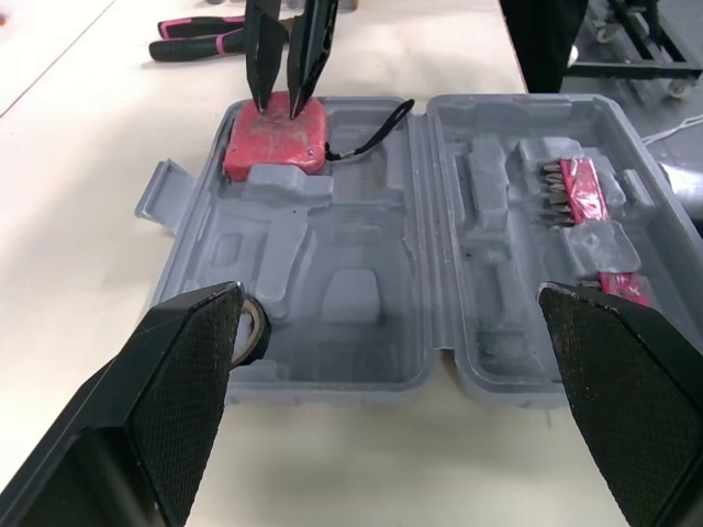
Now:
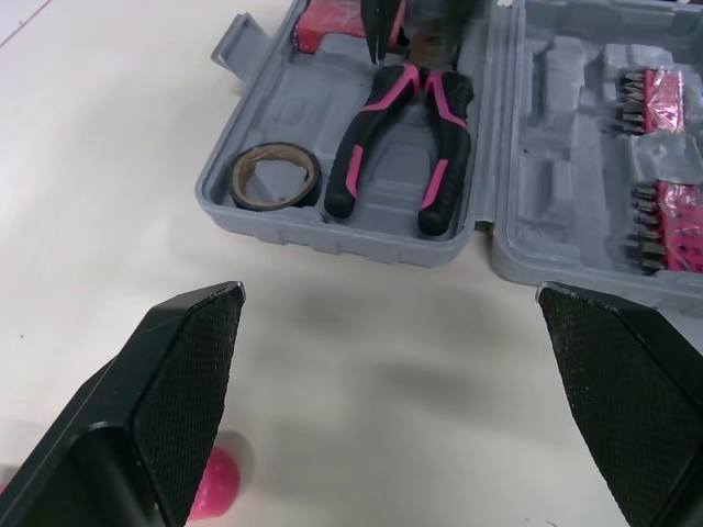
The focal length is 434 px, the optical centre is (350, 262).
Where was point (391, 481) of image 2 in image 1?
out of view
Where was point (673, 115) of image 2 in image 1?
[596, 203]
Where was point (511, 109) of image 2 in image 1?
[446, 219]
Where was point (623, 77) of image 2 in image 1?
[542, 169]
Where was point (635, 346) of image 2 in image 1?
on the gripper
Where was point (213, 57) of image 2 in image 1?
[137, 213]
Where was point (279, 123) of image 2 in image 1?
[216, 266]
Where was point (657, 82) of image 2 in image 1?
[573, 172]
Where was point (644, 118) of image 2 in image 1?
[570, 208]
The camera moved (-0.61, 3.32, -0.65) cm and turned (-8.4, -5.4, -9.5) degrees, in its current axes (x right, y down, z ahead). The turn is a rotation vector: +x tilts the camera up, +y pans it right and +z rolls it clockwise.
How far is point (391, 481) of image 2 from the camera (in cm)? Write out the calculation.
In image 1: out of view, so can't triangulate
Depth ≈ 14.5 cm
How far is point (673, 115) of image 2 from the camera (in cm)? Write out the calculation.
In image 1: (596, 203)
Lens distortion: small
Without the rotation = (596, 203) rotated by (8.4, 5.4, 9.5) degrees = (673, 180)
Parallax in y = 180 - 115 = 65 px
Pixels from centre = 180 - 262 = -82 px
Depth = (focal length * move down - pixels from centre * move ahead) / parallax = (434 * 3.32 - (-82) * (-0.65)) / 65 = (1440.88 - 53.3) / 65 = 1387.58 / 65 = 21.3 cm
